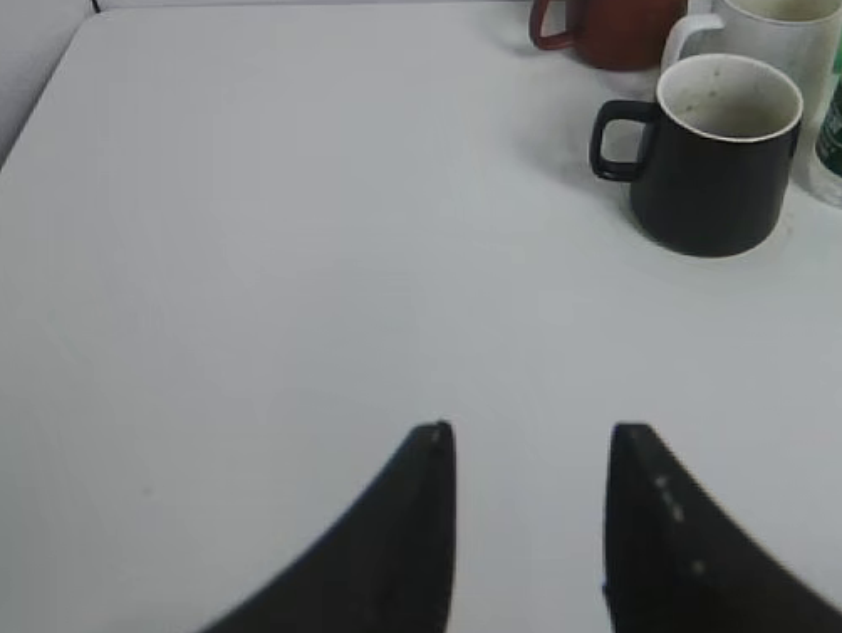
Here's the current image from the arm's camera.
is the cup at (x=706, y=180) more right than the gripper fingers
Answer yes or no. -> yes
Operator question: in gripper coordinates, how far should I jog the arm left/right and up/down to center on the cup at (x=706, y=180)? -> right by 0.100m, then down by 0.043m
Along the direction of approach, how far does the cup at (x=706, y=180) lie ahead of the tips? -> 0.332m
